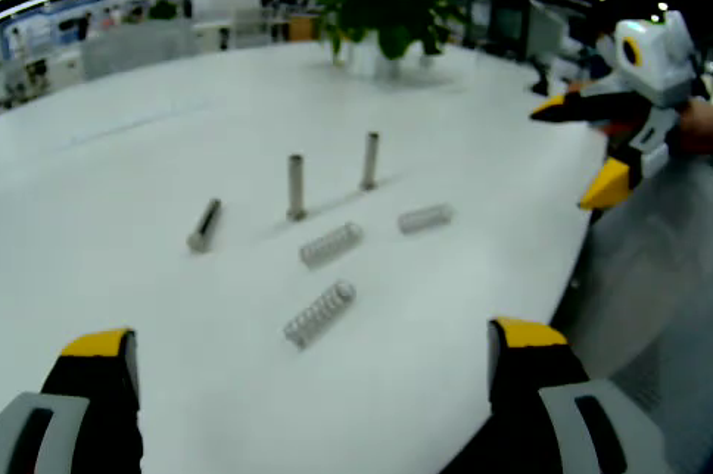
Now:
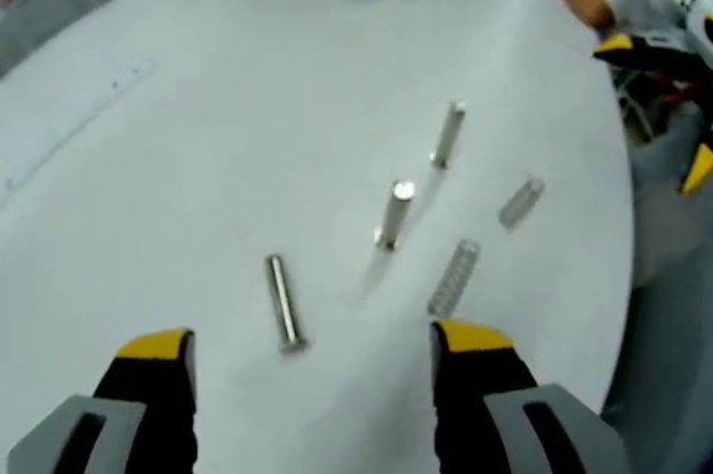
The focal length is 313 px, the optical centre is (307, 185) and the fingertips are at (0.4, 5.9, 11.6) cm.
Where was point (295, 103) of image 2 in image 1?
[287, 140]
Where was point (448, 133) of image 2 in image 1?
[369, 155]
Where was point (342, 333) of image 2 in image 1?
[239, 252]
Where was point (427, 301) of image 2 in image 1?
[301, 247]
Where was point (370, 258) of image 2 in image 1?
[280, 220]
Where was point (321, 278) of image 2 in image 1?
[243, 222]
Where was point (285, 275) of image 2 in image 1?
[216, 210]
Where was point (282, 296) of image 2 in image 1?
[204, 215]
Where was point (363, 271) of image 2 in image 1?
[271, 226]
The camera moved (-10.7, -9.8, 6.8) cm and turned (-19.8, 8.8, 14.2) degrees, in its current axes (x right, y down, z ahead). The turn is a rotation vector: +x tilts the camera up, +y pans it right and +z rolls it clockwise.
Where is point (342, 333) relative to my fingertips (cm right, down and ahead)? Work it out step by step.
In image 1: (239, 252)
Lens distortion: small
Corrected for the turn = (239, 252) rotated by (19.8, -8.8, -14.2) degrees = (194, 165)
Disparity in y = 165 - 333 = -168 px
Pixels from centre = 165 - 185 = -20 px
Depth = (focal length · move down - pixels from centre · move ahead) / disparity = (313 · (-9.8) - (-20) · 6.8) / (-168) = (-3067.4 - (-136)) / (-168) = -2931.4 / (-168) = 17.4 cm
Right of the camera ≈ 2.1 cm
Down from the camera ≈ 9.0 cm
From the fingertips = (right, down, depth) - fingertips = (2.1, 9.0, 17.4) - (0.4, 5.9, 11.6) = (1.7, 3.1, 5.8) cm
Between the fingers? no
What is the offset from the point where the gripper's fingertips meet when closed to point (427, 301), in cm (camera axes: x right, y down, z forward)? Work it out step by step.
In image 1: (301, 247)
Lens distortion: large, but it has little effect on this depth
Corrected for the turn = (301, 247) rotated by (19.8, -8.8, -14.2) degrees = (255, 144)
Disparity in x = 255 - 427 = -172 px
Pixels from centre = 255 - 307 = -52 px
Depth = (focal length · move right - pixels from centre · move ahead) / disparity = (313 · (-10.7) - (-52) · 6.8) / (-172) = (-3349.1 - (-353.6)) / (-172) = -2995.5 / (-172) = 17.4 cm
Right of the camera ≈ 7.5 cm
Down from the camera ≈ 7.1 cm
From the fingertips = (right, down, depth) - fingertips = (7.5, 7.1, 17.4) - (0.4, 5.9, 11.6) = (7.1, 1.2, 5.8) cm
Between the fingers? no
